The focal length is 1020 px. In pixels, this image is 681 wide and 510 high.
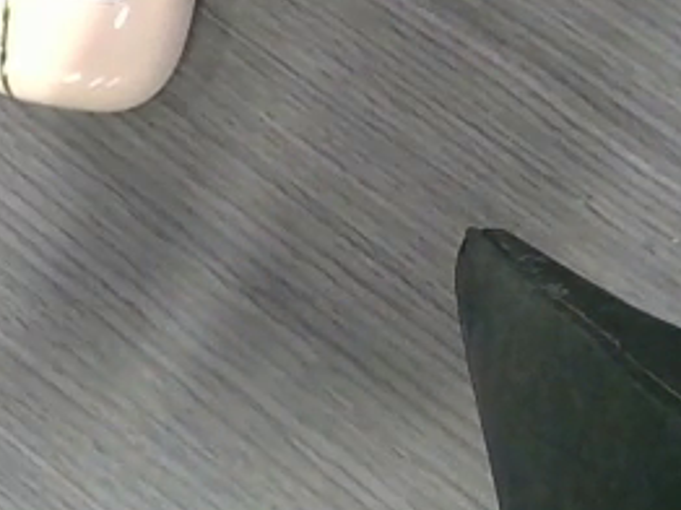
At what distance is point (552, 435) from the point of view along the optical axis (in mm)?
116

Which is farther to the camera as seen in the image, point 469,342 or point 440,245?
point 440,245

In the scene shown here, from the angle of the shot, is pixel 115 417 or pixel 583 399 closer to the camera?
pixel 583 399

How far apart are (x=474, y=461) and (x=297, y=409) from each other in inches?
1.33

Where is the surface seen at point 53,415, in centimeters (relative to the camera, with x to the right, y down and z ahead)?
(-5.8, 3.2, 20.5)

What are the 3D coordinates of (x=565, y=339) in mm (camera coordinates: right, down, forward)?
(23, 8, 111)

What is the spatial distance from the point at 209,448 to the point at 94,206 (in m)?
0.052

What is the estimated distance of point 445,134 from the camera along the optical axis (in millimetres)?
188

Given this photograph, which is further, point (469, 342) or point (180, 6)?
point (180, 6)

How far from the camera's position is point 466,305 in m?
0.152

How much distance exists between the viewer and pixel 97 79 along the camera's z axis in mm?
173

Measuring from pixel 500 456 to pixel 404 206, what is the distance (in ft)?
0.214

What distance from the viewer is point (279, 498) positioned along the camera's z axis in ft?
0.665

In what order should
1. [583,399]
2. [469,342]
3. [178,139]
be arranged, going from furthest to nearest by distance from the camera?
[178,139], [469,342], [583,399]

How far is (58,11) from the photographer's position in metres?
0.168

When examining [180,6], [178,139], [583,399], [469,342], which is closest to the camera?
[583,399]

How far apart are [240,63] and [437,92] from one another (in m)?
0.037

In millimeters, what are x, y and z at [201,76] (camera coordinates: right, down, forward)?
(-27, -34, 191)

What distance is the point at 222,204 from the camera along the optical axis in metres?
0.195

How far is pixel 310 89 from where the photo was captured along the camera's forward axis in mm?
189

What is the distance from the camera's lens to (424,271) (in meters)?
0.193
